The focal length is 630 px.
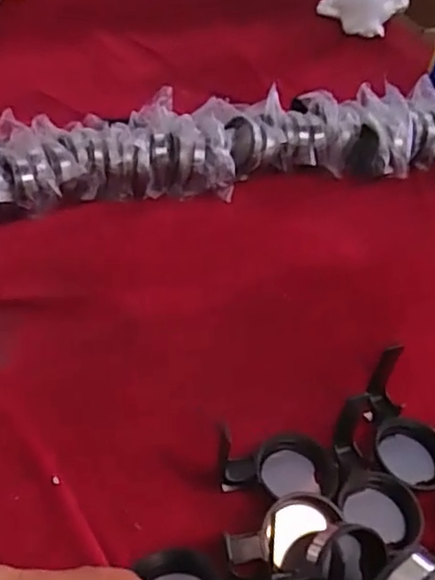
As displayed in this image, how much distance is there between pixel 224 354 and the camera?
661mm

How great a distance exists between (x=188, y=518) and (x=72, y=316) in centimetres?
25.3

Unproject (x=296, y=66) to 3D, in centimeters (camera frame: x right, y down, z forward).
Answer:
(15.2, -42.8, 125.2)

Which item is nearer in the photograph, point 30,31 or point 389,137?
point 389,137

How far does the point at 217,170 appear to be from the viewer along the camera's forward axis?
811 mm

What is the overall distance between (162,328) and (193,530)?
0.740ft

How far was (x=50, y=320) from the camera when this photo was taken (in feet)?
2.151

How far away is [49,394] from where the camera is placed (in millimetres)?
603

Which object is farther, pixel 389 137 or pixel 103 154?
pixel 389 137

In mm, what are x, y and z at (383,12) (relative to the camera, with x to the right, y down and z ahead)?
(316, -526, 1251)

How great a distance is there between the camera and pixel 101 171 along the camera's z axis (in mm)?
791

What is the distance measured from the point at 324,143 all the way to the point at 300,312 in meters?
0.304

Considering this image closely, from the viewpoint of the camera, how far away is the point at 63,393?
0.607m

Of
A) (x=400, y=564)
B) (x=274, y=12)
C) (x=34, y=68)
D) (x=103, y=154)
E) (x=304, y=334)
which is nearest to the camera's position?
(x=400, y=564)

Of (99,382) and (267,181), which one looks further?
(267,181)

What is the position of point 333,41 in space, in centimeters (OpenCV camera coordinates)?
(23.0, -49.2, 129.7)

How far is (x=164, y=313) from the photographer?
2.220ft

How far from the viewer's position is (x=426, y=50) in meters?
1.274

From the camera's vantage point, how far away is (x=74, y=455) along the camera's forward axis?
571 mm

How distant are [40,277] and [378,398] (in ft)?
1.243

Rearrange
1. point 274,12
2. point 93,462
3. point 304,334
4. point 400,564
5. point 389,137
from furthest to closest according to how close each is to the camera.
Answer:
point 274,12 > point 389,137 > point 304,334 > point 93,462 > point 400,564

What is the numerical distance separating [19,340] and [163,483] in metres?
0.209

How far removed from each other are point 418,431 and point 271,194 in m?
0.358
